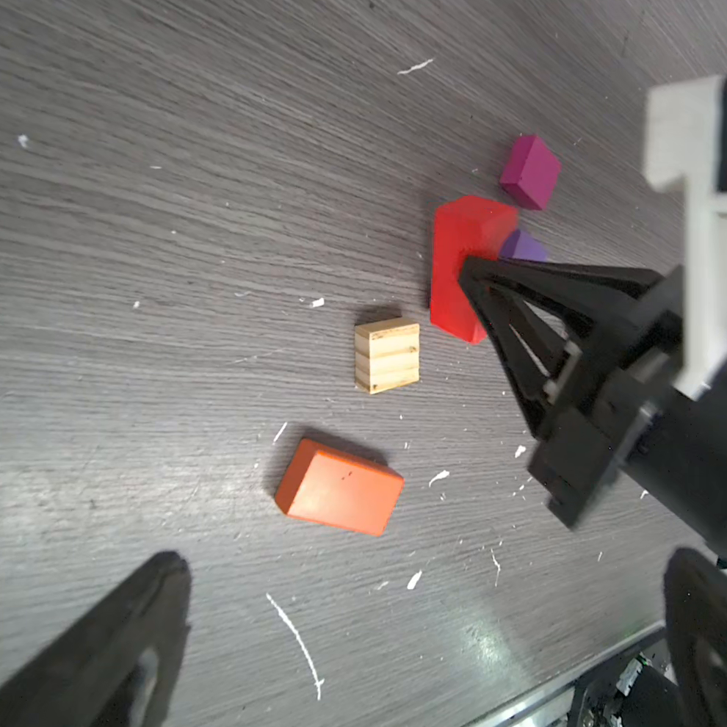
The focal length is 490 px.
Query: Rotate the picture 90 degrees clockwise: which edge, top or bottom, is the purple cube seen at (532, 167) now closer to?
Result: bottom
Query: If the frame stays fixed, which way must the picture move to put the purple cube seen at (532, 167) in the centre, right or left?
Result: left
